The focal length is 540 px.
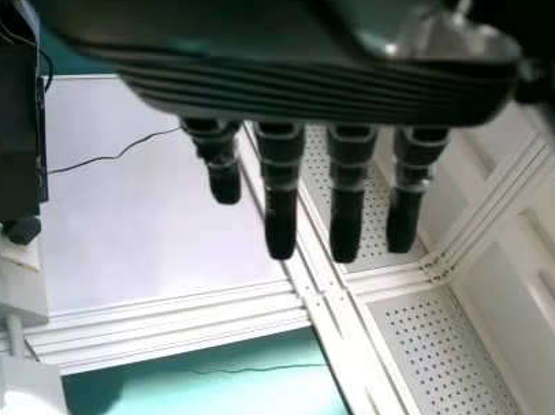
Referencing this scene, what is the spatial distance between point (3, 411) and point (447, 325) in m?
0.838

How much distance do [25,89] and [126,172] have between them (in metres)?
0.509

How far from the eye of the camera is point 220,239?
1.039 metres

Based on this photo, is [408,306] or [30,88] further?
[408,306]

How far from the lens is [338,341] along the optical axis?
94.3 cm

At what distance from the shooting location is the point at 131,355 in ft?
2.666

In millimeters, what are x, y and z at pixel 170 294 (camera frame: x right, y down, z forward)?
(-188, 151, 919)

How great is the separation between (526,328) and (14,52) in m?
0.969

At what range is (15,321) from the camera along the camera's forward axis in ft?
2.379

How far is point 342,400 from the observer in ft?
2.863

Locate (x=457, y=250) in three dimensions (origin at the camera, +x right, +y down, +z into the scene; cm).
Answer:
(37.7, 8.9, 108.4)

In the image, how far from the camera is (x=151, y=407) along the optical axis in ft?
2.509

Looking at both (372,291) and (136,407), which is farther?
(372,291)

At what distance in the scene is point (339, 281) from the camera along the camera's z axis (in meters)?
1.045

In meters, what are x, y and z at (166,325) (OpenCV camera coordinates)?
(-0.187, 0.196, 0.869)

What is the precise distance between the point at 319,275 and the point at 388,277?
0.160 meters

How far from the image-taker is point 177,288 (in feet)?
3.063

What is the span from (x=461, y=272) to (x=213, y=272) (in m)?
0.515

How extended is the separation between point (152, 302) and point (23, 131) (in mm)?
434

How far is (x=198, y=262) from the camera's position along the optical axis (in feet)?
3.232
